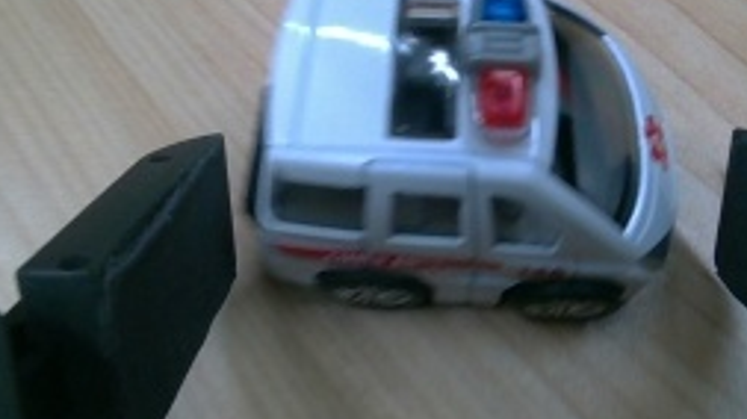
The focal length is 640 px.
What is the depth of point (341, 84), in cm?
8.1
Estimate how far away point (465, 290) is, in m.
0.10
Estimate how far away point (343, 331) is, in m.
0.10
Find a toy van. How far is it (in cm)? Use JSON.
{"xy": [462, 154], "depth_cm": 7.9}
